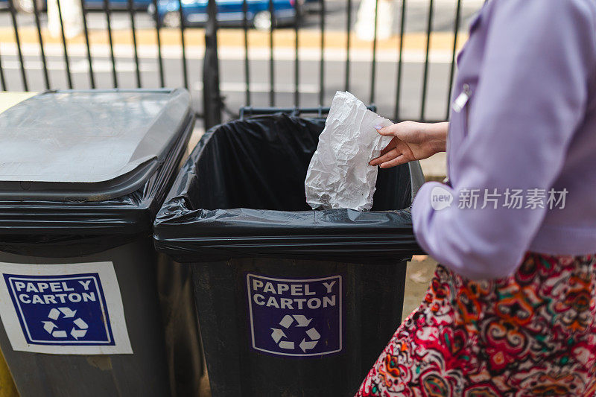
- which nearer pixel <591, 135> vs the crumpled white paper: pixel <591, 135>
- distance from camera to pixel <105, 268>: 1.9 metres
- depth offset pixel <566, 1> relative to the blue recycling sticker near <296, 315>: -0.6 metres
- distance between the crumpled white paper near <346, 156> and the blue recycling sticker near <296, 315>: 0.4 metres
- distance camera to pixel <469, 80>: 1.4 metres
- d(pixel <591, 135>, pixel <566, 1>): 0.2 metres
